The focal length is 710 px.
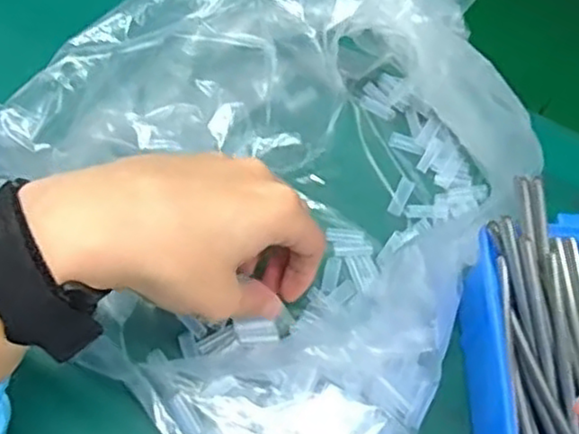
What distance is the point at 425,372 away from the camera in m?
0.328

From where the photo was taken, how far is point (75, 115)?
0.328m

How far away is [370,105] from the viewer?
0.421m

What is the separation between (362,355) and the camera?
0.338m

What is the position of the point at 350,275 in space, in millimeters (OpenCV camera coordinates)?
(31, 31, 371)

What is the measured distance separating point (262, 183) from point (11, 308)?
0.112m

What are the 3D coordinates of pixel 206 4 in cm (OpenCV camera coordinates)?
(-4.0, -10.1, 33.9)

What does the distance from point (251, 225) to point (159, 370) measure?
0.088m

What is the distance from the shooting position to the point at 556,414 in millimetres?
320

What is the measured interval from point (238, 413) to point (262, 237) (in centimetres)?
8.4

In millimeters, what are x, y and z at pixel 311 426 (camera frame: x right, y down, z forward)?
(9, 92, 310)

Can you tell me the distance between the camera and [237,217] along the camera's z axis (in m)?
0.284

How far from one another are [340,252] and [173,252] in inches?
5.20

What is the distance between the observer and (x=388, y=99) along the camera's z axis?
423 millimetres

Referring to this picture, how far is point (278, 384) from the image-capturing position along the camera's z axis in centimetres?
32.5

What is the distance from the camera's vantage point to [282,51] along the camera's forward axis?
421mm
